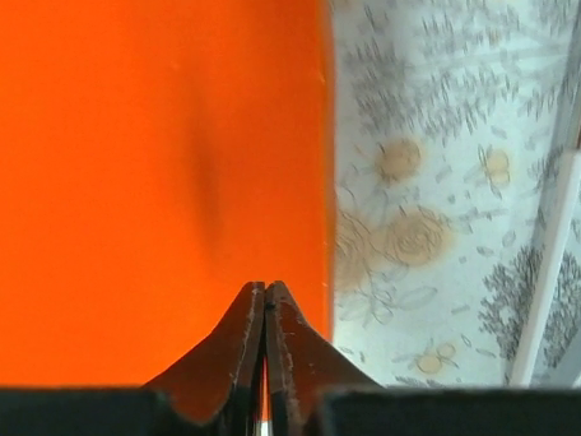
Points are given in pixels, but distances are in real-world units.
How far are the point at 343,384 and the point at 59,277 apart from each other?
0.231m

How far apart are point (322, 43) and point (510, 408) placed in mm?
241

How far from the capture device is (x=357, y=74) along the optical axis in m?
0.259

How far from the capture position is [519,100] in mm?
255

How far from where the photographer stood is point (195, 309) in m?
0.271

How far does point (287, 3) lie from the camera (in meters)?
0.238

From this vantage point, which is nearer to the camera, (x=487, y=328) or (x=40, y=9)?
(x=40, y=9)

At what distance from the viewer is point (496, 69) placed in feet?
0.830

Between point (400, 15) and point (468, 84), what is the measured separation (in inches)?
1.73

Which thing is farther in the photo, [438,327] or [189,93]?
[438,327]

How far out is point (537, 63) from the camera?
251 mm

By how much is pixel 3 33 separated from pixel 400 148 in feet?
0.632

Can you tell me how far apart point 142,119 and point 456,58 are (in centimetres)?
14.6

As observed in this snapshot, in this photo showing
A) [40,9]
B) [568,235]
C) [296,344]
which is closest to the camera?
[296,344]

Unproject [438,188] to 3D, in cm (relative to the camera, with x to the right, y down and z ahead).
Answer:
(7.0, -1.4, 26.7)

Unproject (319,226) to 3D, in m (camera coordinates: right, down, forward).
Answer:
(0.013, 0.004, 0.259)

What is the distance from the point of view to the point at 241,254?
26.4cm

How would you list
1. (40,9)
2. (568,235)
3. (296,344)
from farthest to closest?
(568,235) > (40,9) > (296,344)

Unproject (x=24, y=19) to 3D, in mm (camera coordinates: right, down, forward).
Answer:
(-121, -90, 246)

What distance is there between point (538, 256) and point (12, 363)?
0.903ft

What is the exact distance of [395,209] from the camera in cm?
27.1

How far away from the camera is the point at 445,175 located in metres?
0.265
